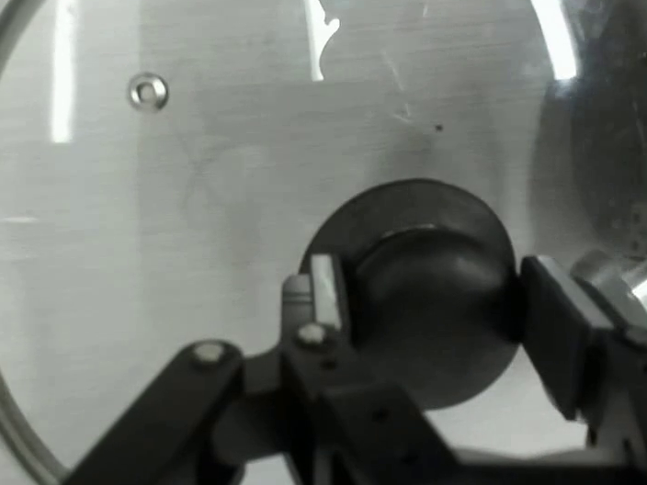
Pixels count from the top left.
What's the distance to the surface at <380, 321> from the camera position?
162 millimeters
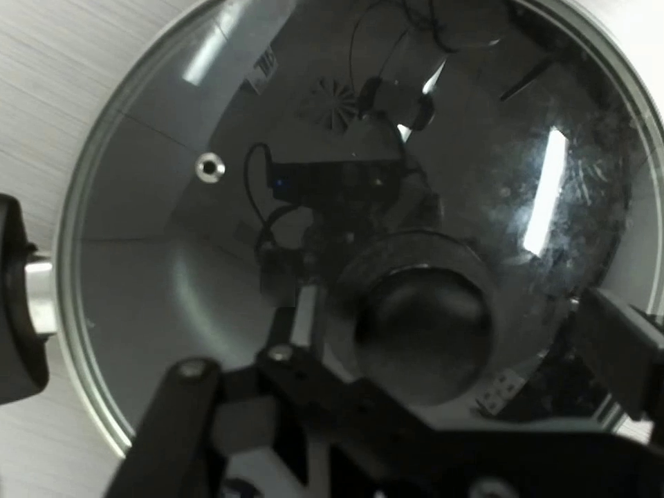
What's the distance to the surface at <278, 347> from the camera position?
119 millimeters
